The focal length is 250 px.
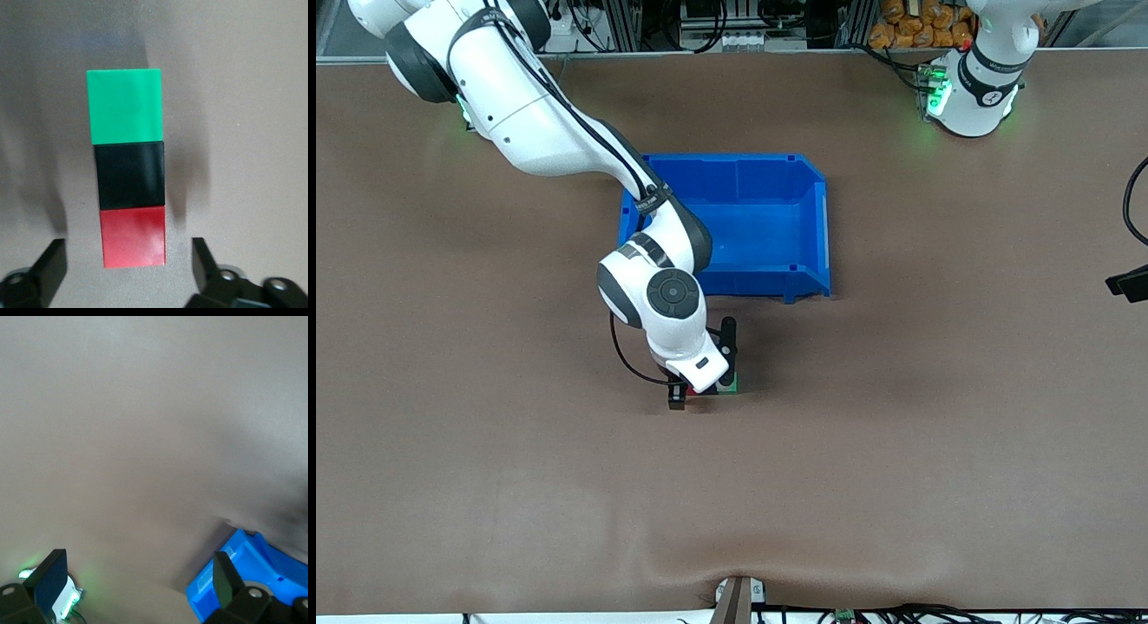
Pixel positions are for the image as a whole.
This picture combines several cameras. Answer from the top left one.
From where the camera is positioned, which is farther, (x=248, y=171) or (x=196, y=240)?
(x=248, y=171)

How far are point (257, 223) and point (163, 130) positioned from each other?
0.099 meters

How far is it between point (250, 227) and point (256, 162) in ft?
0.162

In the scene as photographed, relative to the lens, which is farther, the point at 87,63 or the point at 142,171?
the point at 87,63

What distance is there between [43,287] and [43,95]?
0.103 meters

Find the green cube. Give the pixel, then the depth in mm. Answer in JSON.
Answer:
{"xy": [124, 106], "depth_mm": 112}

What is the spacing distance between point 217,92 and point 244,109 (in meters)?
0.021

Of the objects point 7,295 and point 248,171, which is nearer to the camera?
point 7,295

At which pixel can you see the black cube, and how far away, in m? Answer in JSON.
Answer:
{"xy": [131, 175], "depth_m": 0.119}

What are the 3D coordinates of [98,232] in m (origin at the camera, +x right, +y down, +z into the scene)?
(-0.038, 0.053, 0.166)

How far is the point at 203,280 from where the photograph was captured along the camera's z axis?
4.81 inches

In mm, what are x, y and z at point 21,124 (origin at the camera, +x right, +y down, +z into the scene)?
(-80, -18, 146)

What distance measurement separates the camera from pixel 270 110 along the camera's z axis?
165 mm

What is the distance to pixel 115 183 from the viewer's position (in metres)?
0.119

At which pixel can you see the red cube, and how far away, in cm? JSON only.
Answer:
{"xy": [133, 236], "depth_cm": 12.7}

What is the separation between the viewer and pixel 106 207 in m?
0.122

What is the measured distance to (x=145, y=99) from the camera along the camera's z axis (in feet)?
0.369

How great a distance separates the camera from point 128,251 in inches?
5.06

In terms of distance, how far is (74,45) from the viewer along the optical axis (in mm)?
140

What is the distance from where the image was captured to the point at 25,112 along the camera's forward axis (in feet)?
0.474
